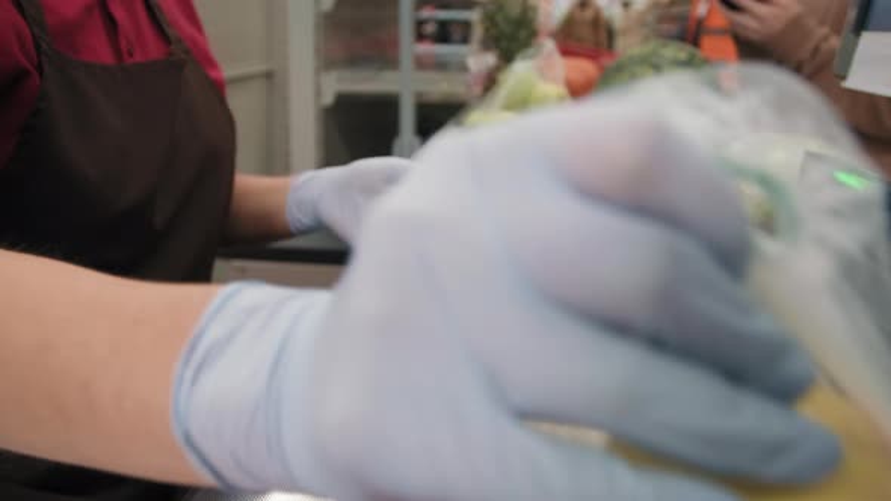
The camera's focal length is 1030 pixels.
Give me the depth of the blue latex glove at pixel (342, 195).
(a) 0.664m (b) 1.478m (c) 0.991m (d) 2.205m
(c)

